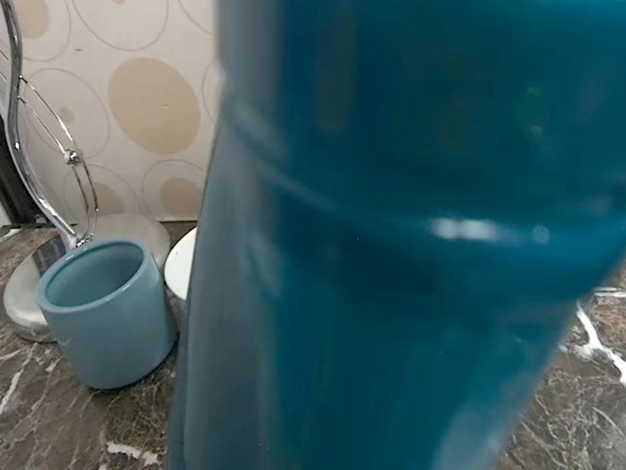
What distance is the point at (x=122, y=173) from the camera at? 60.1 centimetres
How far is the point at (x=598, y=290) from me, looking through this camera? 35.7 centimetres
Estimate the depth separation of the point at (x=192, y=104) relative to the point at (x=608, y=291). 17.8 centimetres
